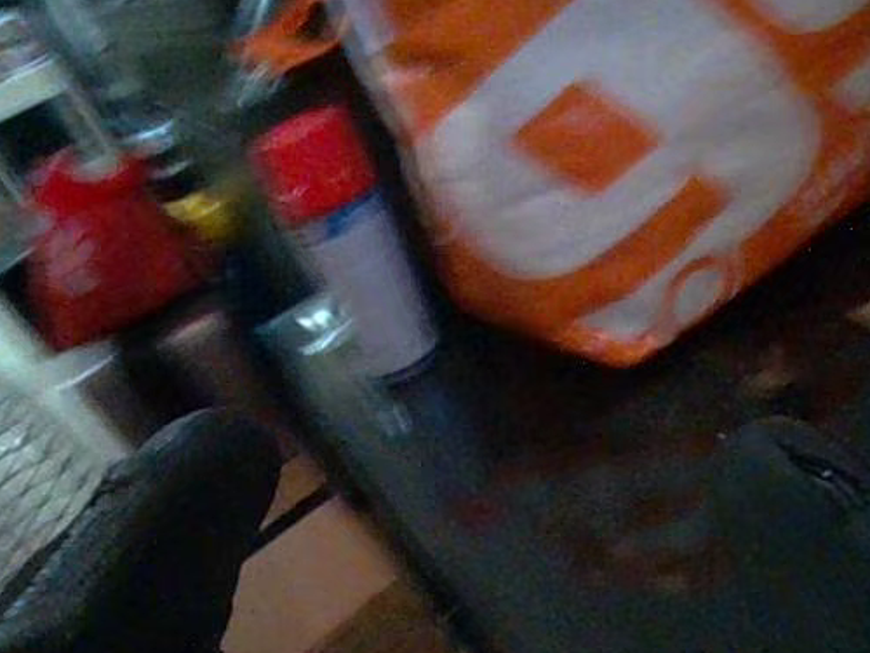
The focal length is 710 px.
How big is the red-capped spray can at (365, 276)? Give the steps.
True size ≈ 18.3 cm
Edges: (291, 119), (409, 367)
Apparent size = √((409 − 291)² + (367 − 119)²) = 275 px
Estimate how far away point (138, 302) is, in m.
0.95
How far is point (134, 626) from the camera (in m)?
0.07
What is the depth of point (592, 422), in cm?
42.0
